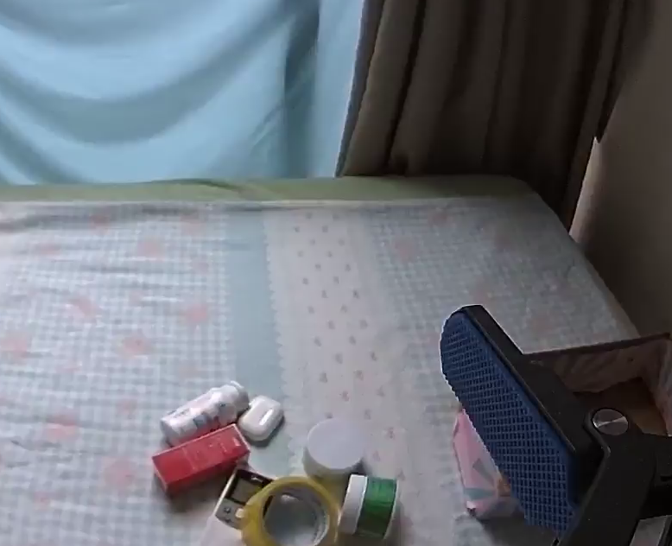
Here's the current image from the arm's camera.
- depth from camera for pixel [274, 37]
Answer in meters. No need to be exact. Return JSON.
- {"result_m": 1.06}
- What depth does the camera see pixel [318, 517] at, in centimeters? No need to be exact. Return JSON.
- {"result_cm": 56}
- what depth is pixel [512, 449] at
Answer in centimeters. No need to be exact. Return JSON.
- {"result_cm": 10}
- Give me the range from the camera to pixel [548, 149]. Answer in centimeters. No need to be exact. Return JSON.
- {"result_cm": 111}
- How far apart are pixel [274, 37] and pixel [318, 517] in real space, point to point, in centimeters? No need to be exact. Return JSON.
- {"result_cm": 93}
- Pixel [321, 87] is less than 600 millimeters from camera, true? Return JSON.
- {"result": false}
